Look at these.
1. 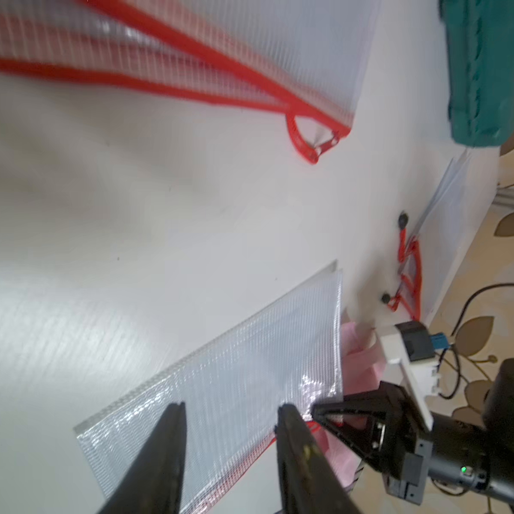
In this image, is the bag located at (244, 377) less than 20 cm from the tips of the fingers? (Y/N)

Y

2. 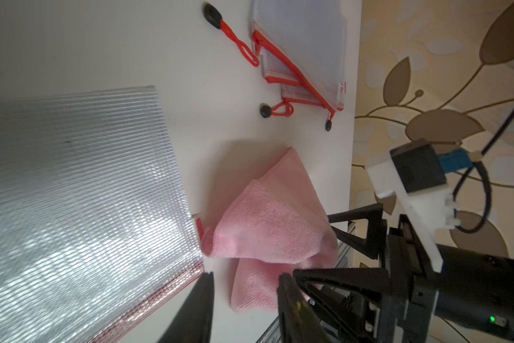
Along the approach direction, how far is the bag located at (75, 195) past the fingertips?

4.7 cm

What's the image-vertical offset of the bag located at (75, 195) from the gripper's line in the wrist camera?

up by 1.7 cm

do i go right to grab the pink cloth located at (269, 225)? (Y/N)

Y

